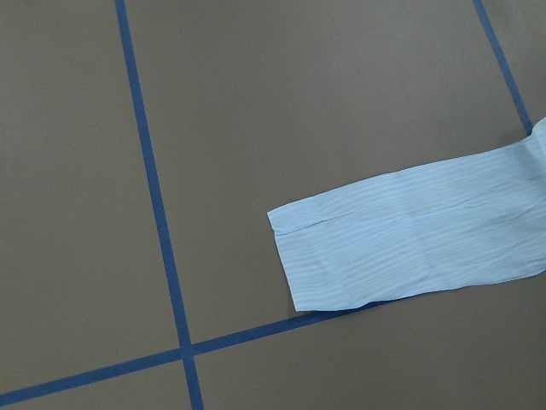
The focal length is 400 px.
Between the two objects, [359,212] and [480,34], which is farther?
[480,34]

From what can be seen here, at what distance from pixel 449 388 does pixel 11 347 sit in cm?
39.1

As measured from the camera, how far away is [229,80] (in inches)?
16.24

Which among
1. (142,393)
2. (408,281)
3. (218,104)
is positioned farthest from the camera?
(218,104)

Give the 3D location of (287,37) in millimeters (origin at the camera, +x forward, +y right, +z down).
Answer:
(429, 15, -184)

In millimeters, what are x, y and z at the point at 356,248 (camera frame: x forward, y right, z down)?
(382, 80, 40)

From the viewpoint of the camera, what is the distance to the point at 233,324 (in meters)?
0.361

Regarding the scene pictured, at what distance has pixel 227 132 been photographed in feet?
1.312

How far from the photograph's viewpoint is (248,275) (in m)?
0.371

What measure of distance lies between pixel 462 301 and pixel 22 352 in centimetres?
40.2

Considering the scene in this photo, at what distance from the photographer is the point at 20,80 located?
39.5 cm

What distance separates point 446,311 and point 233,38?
35.0cm

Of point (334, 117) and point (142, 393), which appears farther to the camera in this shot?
point (334, 117)

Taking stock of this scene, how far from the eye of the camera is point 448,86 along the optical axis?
16.99 inches

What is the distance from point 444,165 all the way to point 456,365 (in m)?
0.194

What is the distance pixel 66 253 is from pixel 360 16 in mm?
391

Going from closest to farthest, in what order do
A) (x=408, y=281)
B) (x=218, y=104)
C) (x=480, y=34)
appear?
1. (x=408, y=281)
2. (x=218, y=104)
3. (x=480, y=34)

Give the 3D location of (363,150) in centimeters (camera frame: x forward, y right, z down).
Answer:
(40.7, 9.2, -5.8)

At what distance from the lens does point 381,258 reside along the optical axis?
0.382 meters

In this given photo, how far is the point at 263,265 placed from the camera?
37.4 centimetres

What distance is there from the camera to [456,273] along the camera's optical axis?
1.263ft

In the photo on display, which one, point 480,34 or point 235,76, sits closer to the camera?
point 235,76

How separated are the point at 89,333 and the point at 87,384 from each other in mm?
42
